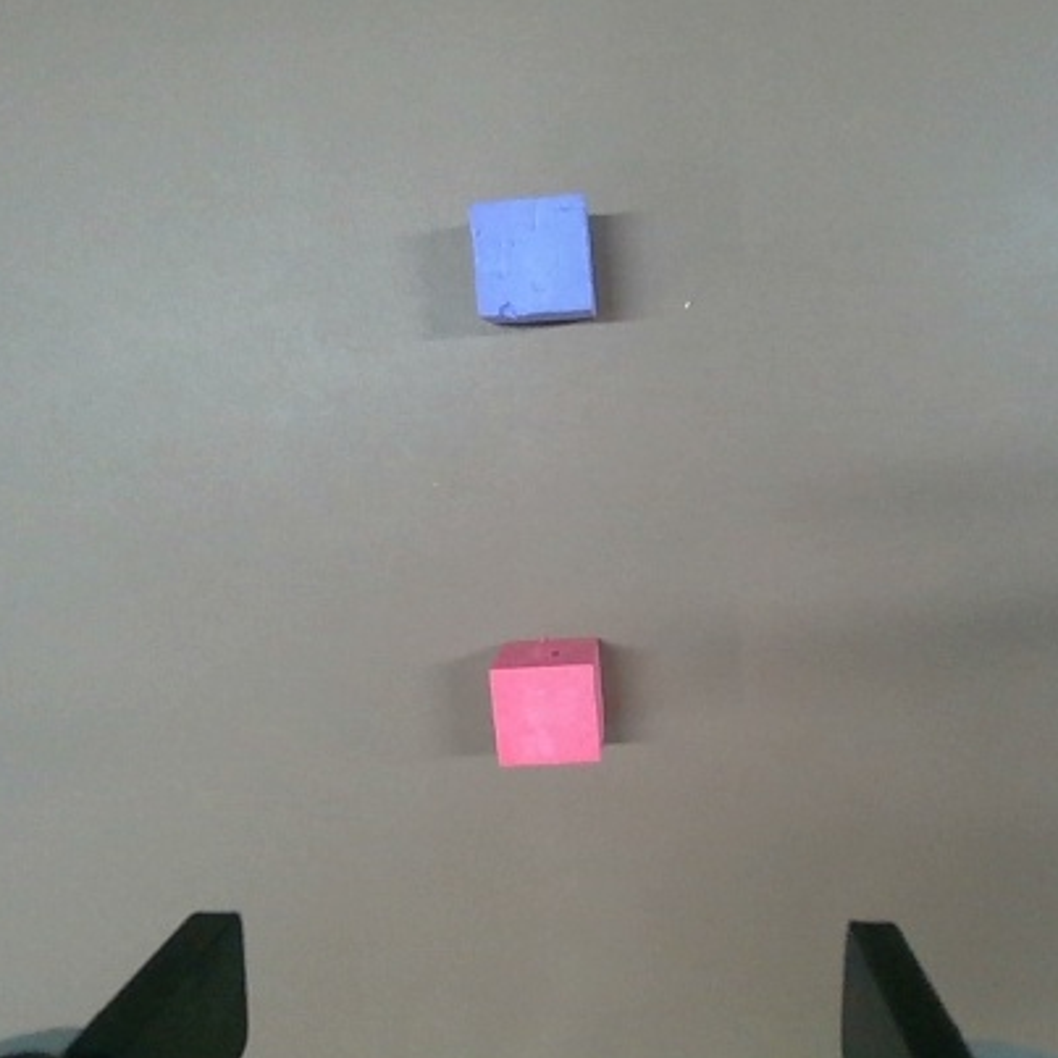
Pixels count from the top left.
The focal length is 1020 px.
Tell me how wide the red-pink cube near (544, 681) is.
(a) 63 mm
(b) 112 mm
(a)
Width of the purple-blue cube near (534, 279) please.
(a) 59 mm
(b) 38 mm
(a)
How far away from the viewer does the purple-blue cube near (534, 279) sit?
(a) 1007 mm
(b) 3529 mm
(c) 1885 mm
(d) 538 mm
(d)
